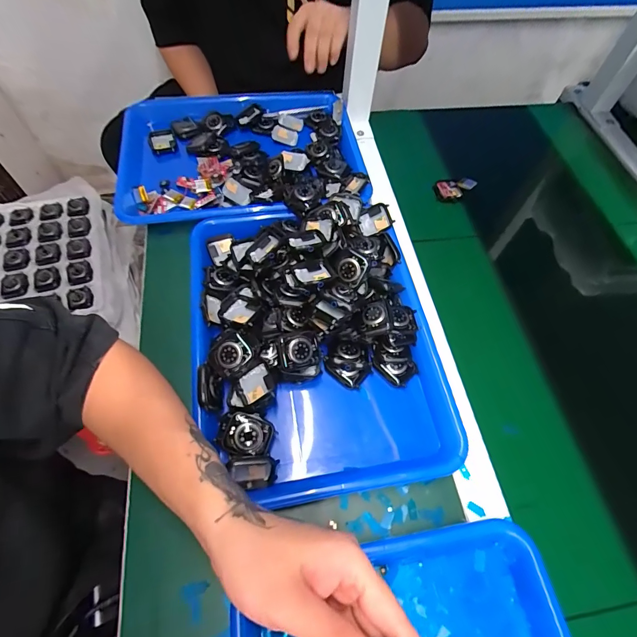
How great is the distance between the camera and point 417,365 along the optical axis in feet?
1.311

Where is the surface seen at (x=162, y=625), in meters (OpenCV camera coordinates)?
(-0.124, 0.243, 0.296)

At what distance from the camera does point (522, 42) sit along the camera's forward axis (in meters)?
1.128

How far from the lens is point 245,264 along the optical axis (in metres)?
0.436

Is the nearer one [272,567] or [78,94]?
[272,567]

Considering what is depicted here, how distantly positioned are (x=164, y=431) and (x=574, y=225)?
0.787 m

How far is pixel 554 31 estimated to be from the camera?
3.619ft

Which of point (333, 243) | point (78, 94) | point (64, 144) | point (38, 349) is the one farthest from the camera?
point (64, 144)

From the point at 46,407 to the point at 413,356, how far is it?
331 mm

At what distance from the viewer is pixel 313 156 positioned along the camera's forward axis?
0.533m

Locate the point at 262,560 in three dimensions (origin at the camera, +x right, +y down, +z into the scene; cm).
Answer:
(-3.3, 13.9, 21.6)

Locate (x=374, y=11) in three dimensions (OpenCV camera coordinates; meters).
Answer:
(0.072, -0.395, 0.480)

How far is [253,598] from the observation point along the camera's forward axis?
0.684 ft

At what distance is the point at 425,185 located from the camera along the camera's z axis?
545mm

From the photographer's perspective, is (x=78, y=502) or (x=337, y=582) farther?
(x=78, y=502)

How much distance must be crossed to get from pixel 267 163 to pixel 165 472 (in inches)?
16.68

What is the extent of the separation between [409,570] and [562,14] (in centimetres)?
144.1

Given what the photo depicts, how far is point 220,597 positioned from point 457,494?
0.224 metres

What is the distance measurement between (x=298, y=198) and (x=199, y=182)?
0.148 meters

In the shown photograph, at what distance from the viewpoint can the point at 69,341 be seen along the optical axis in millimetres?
312

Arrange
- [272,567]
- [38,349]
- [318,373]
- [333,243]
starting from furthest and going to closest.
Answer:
[333,243]
[318,373]
[38,349]
[272,567]

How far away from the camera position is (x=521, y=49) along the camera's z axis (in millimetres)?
1150

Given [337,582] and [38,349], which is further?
[38,349]
